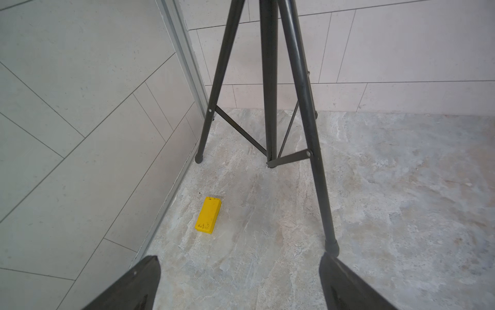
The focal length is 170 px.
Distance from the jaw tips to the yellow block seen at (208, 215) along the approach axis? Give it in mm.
181mm
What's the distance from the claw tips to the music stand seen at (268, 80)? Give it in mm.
212mm
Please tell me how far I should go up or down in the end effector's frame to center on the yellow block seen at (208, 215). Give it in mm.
down by 136mm
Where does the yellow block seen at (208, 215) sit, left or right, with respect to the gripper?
left
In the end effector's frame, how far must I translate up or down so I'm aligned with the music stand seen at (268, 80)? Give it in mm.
up by 75mm
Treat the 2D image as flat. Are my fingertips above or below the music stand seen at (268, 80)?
below
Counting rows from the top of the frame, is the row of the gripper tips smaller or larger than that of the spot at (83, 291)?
smaller
